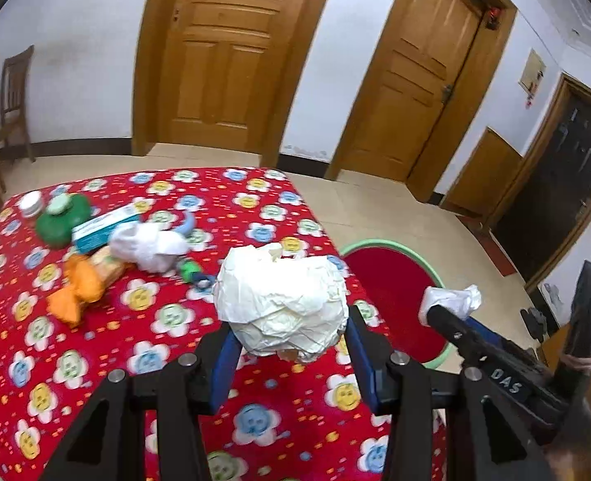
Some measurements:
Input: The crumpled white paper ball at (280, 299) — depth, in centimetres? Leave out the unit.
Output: 8.6
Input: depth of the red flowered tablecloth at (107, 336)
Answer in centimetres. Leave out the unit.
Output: 17.4
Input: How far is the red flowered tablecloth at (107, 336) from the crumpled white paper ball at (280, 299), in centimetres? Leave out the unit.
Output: 20.3
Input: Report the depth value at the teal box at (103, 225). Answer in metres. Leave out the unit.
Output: 0.226
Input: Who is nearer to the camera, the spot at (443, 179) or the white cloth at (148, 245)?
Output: white cloth at (148, 245)
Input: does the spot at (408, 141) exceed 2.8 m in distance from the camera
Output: nope
